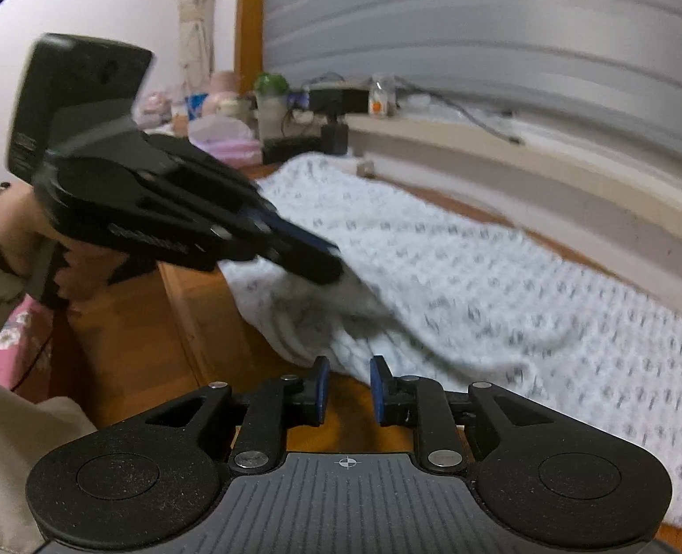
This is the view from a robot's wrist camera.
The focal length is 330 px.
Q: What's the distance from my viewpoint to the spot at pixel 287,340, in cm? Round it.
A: About 20 cm
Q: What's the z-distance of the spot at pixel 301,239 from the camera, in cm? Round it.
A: About 16 cm
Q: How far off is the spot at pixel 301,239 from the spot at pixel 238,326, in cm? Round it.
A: About 11 cm
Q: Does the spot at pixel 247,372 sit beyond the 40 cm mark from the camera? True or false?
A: False
